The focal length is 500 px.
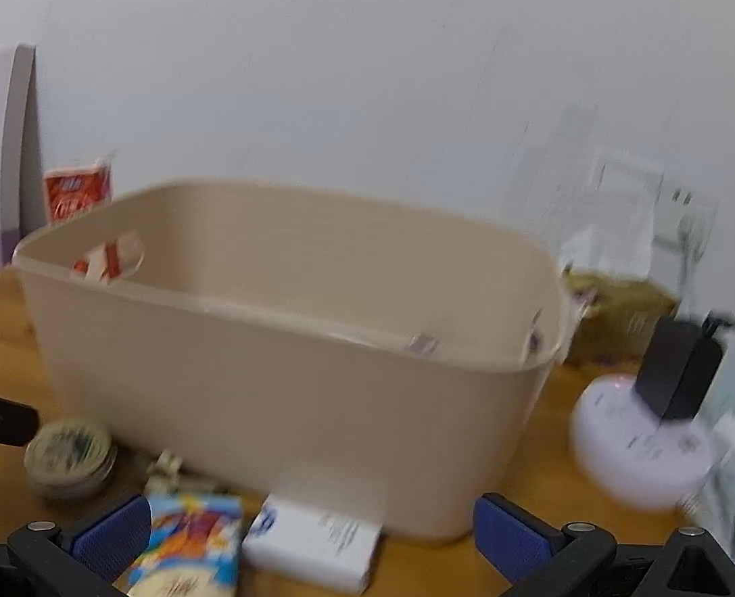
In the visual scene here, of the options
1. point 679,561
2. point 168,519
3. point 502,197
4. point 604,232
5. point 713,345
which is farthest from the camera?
point 502,197

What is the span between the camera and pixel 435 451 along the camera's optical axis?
7.61 inches

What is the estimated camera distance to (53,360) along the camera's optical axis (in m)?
0.249

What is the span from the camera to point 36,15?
56.3 cm

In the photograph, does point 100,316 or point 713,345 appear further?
point 713,345

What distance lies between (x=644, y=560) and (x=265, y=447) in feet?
0.571

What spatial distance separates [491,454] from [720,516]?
0.336m

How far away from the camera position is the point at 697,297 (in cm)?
56.9

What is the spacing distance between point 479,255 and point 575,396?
0.456 feet

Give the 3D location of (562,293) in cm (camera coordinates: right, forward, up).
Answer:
(9.8, 24.1, 0.5)

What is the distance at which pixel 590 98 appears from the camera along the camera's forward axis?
0.515 m

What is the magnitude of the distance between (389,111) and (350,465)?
0.465 metres

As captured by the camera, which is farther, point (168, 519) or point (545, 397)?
point (545, 397)

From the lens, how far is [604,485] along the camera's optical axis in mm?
281

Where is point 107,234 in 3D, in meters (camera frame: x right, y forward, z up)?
(-0.182, 0.324, 0.051)

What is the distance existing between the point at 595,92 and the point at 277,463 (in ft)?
1.743

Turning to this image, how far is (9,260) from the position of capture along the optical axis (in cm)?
63.4

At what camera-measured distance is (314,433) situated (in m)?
0.204

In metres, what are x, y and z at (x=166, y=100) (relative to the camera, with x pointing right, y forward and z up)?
(-0.258, 0.602, 0.274)

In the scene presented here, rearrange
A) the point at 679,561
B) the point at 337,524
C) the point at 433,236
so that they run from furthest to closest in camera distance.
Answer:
the point at 433,236 > the point at 337,524 > the point at 679,561

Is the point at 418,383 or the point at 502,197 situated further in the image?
the point at 502,197

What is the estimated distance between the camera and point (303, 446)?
0.687ft

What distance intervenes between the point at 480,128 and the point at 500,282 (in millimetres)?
281
